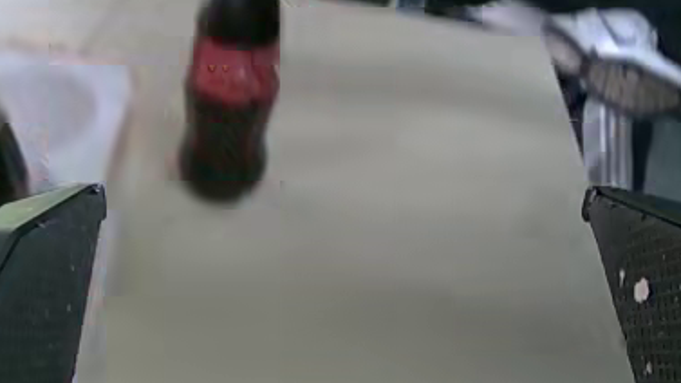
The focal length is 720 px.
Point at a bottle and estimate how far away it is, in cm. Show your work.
Position in the image: (233, 80)
Opposite edges: (195, 40), (277, 54)
Span in the image = √((277 − 195)² + (54 − 40)²) = 83 px
Actual span ≈ 4.5 cm
Distance = focal length × actual span / span in the image = 720 × 4.5 / 83 = 39.0 cm
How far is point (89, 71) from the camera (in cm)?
35.7
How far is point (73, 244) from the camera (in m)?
0.091
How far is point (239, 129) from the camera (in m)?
0.404
